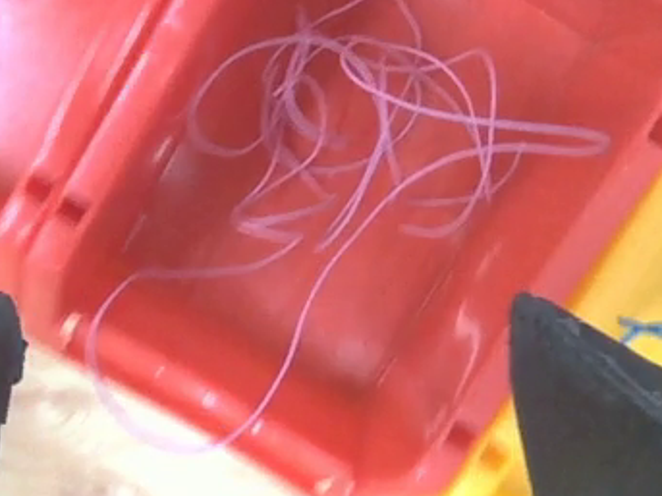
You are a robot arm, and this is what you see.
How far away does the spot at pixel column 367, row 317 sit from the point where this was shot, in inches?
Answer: about 11.1 in
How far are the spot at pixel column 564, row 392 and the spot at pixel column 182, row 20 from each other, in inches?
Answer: about 4.8 in
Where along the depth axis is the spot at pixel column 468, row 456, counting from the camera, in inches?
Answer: about 8.3 in
